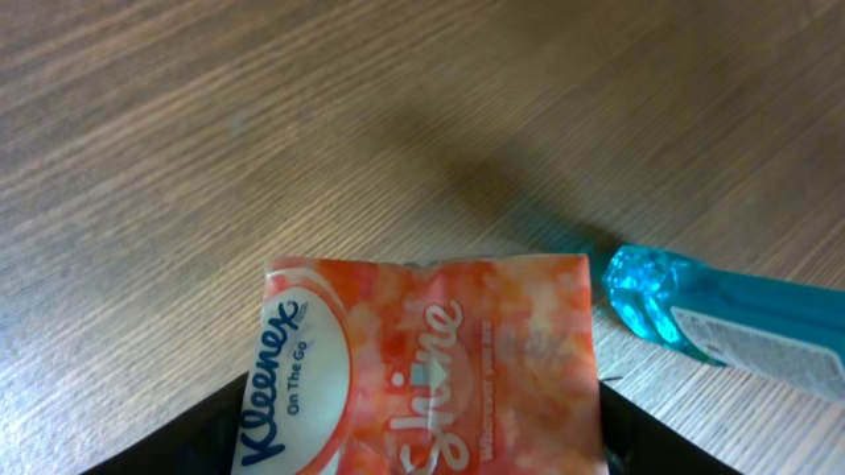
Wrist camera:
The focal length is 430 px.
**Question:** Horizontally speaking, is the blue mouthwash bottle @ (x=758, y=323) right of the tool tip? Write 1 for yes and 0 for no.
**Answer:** 1

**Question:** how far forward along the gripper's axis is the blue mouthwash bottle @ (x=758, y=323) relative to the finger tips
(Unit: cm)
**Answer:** 5.4 cm

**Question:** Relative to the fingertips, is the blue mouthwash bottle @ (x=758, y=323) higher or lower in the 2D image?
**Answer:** higher

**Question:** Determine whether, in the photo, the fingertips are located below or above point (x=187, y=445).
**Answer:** above

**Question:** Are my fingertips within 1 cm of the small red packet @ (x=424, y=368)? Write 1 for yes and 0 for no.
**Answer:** 0

